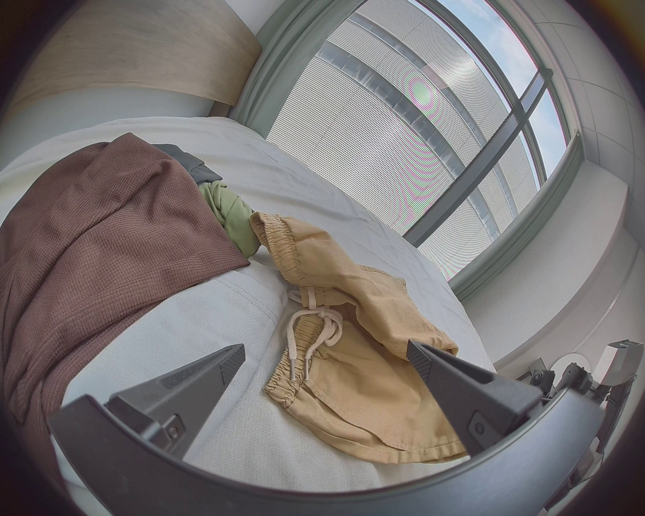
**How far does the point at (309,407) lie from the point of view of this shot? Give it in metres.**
That's 0.132 metres.

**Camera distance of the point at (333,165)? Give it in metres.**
About 1.082 metres.

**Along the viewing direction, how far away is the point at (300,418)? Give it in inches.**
Looks like 4.9 inches.

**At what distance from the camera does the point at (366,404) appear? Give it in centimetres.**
I'd say 16.3 centimetres.

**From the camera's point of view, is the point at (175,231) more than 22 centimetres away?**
No

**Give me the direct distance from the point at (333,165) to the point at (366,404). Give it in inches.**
The distance is about 47.8 inches.

